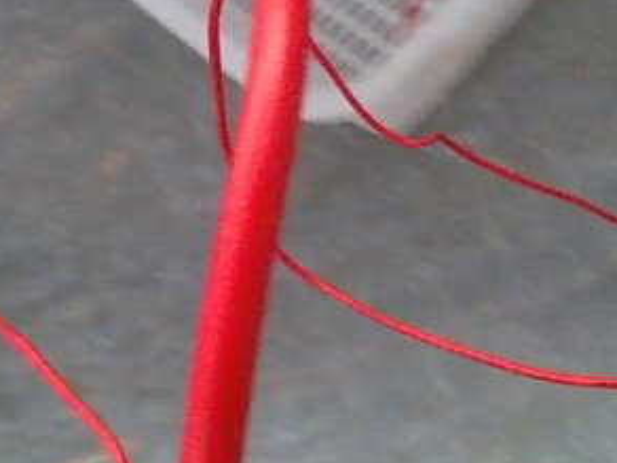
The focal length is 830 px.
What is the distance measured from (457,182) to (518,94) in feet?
0.178

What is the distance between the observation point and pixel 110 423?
1.405 ft

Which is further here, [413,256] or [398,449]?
[413,256]

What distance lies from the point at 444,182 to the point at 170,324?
0.528ft

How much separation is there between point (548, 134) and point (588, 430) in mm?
141

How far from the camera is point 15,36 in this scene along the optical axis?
560 millimetres

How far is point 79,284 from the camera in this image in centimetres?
46.7

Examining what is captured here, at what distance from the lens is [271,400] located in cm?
40.3

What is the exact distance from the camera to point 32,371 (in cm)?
45.7

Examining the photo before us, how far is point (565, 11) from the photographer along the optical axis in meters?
0.425

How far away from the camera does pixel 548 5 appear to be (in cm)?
43.0

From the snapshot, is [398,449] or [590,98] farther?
[590,98]

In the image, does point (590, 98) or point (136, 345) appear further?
point (136, 345)

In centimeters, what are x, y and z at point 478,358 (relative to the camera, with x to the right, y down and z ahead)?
(7.6, 5.8, 37.7)

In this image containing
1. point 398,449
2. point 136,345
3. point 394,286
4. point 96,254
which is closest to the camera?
point 398,449

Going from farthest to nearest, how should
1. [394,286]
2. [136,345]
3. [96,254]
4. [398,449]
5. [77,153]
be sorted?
[77,153], [96,254], [136,345], [394,286], [398,449]

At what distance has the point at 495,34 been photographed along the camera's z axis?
0.433 m

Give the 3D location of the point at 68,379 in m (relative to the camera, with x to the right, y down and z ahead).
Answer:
(-0.133, 0.082, 0.447)

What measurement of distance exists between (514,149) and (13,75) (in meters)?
0.335

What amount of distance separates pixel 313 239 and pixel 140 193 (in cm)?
11.4

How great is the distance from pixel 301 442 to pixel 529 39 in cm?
23.1

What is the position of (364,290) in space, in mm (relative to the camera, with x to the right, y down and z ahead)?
(27, 29, 408)

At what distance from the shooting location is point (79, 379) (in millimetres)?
445
